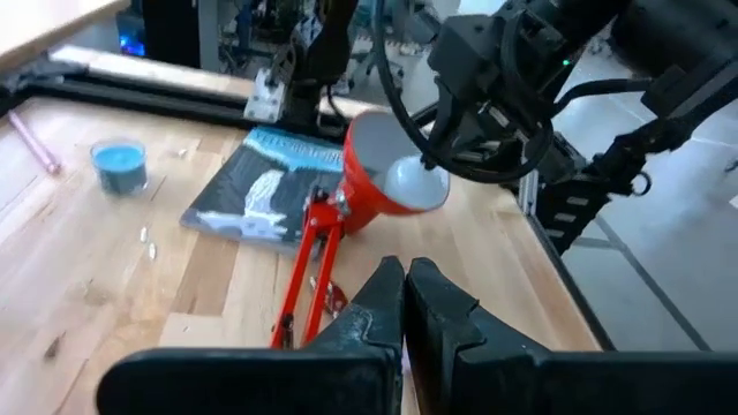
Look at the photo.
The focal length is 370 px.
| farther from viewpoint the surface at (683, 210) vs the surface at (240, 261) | The surface at (683, 210) |
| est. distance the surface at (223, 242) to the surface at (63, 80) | 373 mm |
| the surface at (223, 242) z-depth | 395 mm |
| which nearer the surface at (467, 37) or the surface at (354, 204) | The surface at (467, 37) |
